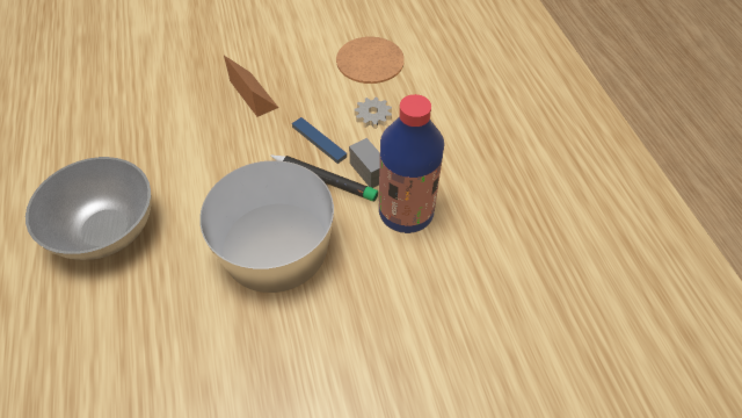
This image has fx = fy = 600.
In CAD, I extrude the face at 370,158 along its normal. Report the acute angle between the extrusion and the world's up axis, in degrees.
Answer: around 1°
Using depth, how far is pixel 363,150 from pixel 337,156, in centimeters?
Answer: around 4 cm
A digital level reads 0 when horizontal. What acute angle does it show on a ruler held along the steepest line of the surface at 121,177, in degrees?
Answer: around 64°
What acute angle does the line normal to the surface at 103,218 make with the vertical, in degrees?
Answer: around 0°
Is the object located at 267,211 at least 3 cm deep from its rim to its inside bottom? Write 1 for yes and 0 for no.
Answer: 1
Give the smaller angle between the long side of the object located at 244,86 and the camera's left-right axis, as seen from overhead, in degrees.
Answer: around 57°
